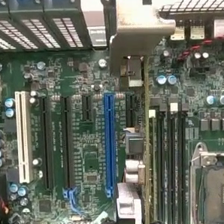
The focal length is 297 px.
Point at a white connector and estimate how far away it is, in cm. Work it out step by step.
Position in the image: (22, 138)
Opposite edges: (22, 91), (26, 182)
Apparent span = √((26 − 22)² + (182 − 91)²) = 91 px
True span ≈ 8.5 cm
Distance = focal length × true span ÷ apparent span = 297 × 8.5 ÷ 91 = 27.7 cm
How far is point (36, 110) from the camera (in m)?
0.283
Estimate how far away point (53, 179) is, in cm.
28.9
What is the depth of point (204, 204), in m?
0.290
